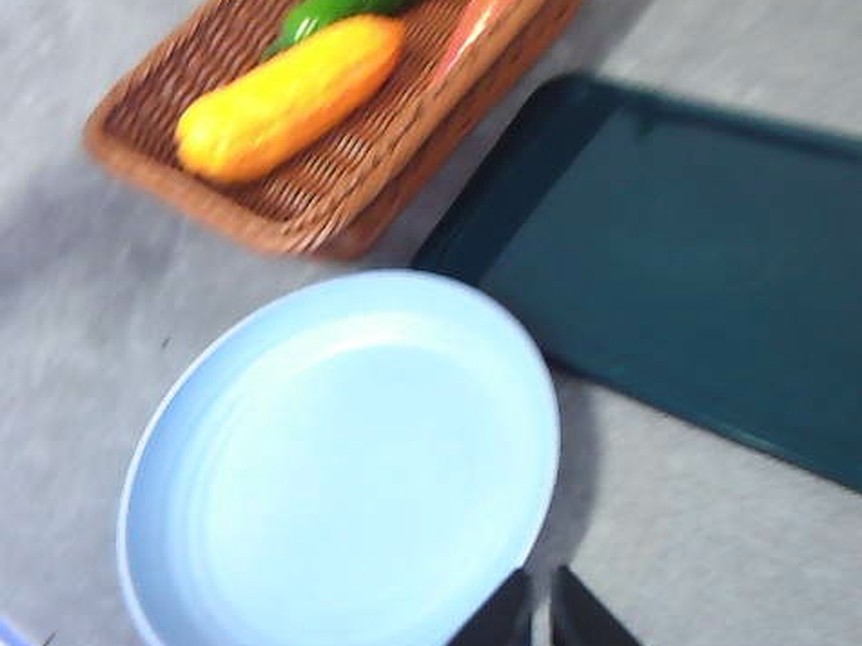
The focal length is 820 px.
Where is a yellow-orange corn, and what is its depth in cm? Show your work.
Pixel: (258, 120)
Endpoints: (182, 163), (403, 39)
Size in pixels = √((403 − 182)² + (163 − 39)²) = 253 px
Physical size ≈ 14.2 cm
Distance = focal length × physical size ÷ size in pixels = 820 × 14.2 ÷ 253 = 46.0 cm
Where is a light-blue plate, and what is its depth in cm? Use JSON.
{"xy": [343, 474], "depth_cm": 37.4}
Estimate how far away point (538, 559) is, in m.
0.332
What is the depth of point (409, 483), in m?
0.363
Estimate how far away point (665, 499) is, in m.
0.331
